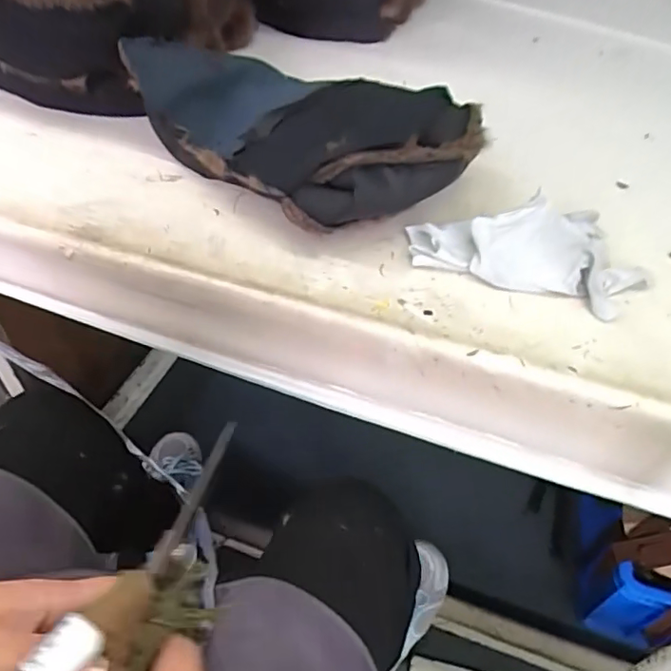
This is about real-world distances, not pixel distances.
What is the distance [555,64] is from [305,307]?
65.3cm

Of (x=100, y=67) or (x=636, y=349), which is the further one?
(x=100, y=67)

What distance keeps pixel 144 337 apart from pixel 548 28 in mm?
742

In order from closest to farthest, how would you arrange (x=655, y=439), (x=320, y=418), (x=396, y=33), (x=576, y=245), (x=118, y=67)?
(x=655, y=439), (x=576, y=245), (x=118, y=67), (x=396, y=33), (x=320, y=418)

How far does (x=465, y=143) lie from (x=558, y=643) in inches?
30.36

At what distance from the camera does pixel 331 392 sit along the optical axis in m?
0.49

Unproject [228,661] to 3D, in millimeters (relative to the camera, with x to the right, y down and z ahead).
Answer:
(-69, 211, 360)

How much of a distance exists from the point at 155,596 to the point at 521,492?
39.71 inches

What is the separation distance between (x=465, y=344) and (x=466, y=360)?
13 mm

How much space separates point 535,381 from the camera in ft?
1.27

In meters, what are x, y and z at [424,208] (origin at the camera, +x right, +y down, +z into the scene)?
(0.084, -0.120, 0.525)

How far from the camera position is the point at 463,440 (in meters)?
0.46

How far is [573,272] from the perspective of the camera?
0.44 meters

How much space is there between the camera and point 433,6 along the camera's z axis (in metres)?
0.81

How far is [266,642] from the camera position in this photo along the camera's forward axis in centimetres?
37.2

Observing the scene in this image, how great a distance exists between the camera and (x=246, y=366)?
50.7 cm

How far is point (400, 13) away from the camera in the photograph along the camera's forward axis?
2.691ft

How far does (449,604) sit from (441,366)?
628 millimetres

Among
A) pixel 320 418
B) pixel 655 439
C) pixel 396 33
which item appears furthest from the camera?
pixel 320 418

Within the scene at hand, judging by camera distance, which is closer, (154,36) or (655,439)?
(655,439)

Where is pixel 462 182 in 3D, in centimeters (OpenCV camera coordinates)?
(12.1, -14.7, 53.1)

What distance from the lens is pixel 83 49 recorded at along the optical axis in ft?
1.80

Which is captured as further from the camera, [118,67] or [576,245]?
[118,67]
